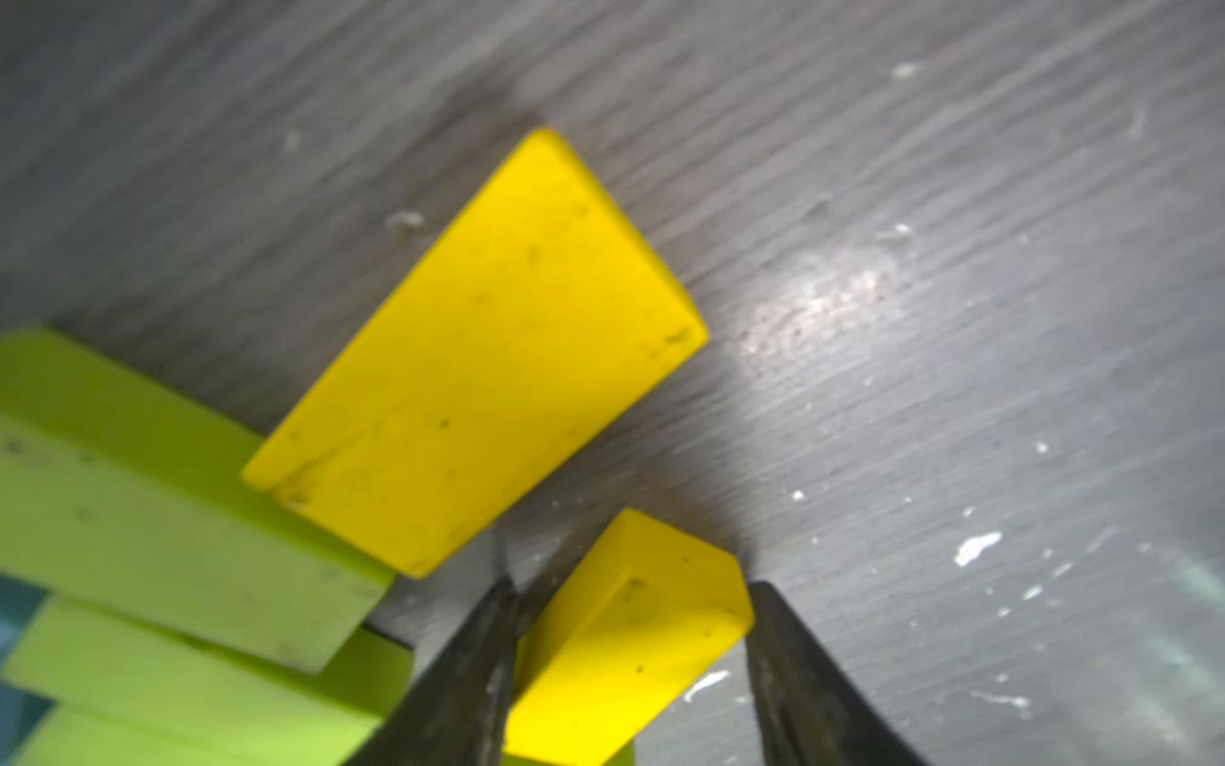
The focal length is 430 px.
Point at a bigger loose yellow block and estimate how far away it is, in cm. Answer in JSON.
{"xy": [483, 358], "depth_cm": 5.1}
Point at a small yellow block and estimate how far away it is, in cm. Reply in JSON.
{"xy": [630, 637], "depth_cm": 7.7}
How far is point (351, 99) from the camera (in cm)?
5.1
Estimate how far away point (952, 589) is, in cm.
10.2
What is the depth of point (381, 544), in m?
0.062
